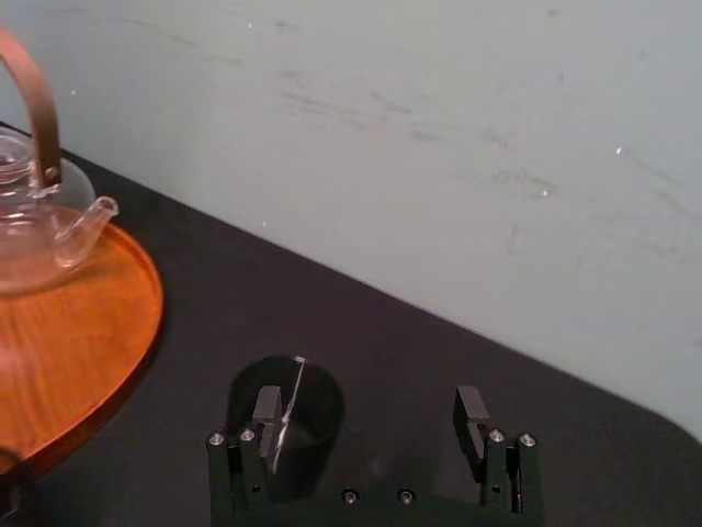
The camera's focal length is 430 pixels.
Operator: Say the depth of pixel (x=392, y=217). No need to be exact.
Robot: 437 mm
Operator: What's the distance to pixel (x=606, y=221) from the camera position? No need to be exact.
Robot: 366 mm
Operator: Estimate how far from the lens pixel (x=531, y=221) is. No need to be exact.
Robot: 388 mm
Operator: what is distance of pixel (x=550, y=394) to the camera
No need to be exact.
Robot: 393 mm
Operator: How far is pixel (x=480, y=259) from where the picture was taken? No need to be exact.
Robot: 421 mm
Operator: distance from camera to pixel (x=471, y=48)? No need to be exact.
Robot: 351 mm
